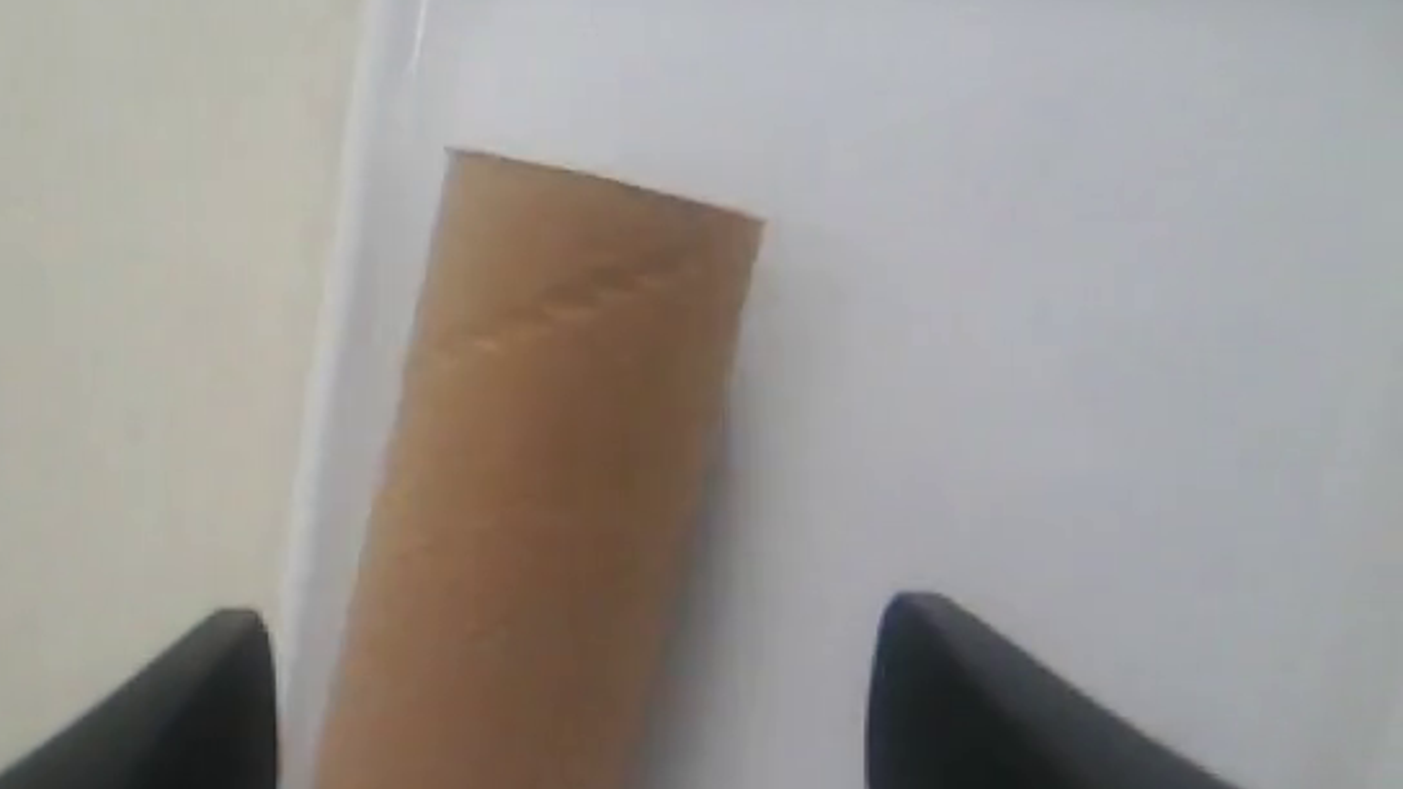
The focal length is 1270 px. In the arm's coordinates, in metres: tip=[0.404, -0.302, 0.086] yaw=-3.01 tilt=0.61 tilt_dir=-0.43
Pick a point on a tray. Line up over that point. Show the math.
Tray: at (994, 241)
Spot straight below the gripper: (896, 581)
Error right in the image: about 0.014 m
Error up in the image: about 0.055 m
Image right, in the arm's axes = (cos(yaw), sin(yaw)) = (cos(-3.01), sin(-3.01)) = (-0.991, -0.131)
Image up, in the arm's axes = (-sin(yaw), cos(yaw)) = (0.131, -0.991)
Move = error right * image right + error up * image up = 0.014 * (-0.991, -0.131) + 0.055 * (0.131, -0.991) = (-0.007, -0.056) m
Goal = tip + move = (0.404, -0.302) + (-0.007, -0.056) = (0.397, -0.358) m
Distance to move = sqrt((-0.007)^2 + (-0.056)^2) = 0.056 m
Already lined up (within 0.02 m)? 0.056 >= 0.02, so no
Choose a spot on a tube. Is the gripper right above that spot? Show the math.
Tube: at (524, 622)
Spot straight below the gripper: (896, 581)
Error right in the image: about -0.029 m
Error up in the image: about 0.003 m
Image right, in the arm's axes = (cos(yaw), sin(yaw)) = (cos(-3.01), sin(-3.01)) = (-0.991, -0.131)
Image up, in the arm's axes = (-sin(yaw), cos(yaw)) = (0.131, -0.991)
Move = error right * image right + error up * image up = -0.029 * (-0.991, -0.131) + 0.003 * (0.131, -0.991) = (0.029, 0.001) m
Goal = tip + move = (0.404, -0.302) + (0.029, 0.001) = (0.433, -0.301) m
Distance to move = sqrt(0.029^2 + 0.001^2) = 0.029 m
Lined up (within 0.02 m)? 0.029 >= 0.02, so no
